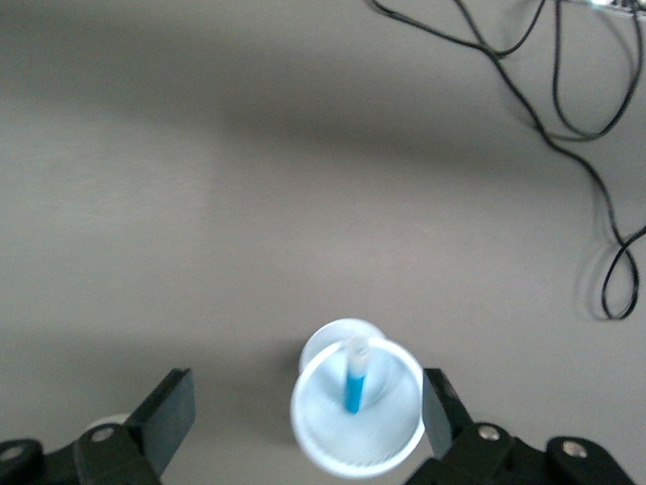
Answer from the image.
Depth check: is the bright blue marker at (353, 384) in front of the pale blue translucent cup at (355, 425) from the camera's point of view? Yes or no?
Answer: Yes
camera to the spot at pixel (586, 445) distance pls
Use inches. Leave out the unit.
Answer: 3.7
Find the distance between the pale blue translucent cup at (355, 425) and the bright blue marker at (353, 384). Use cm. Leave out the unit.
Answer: 6.7
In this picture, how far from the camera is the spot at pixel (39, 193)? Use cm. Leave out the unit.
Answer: 33.6
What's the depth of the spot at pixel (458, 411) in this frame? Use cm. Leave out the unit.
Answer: 11.6
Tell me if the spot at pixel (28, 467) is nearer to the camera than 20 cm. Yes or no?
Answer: Yes
